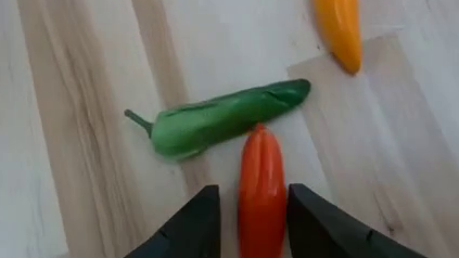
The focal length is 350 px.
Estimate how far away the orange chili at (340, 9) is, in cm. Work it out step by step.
True size ≈ 1.3 cm
Edges: (314, 9), (358, 9)
Apparent size = 358 − 314 = 44 px
Distance from the camera = focal length × true size ÷ apparent size = 350 × 1.3 ÷ 44 = 10.3 cm
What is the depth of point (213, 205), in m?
0.09
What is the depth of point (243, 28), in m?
0.11
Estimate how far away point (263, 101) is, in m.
0.10
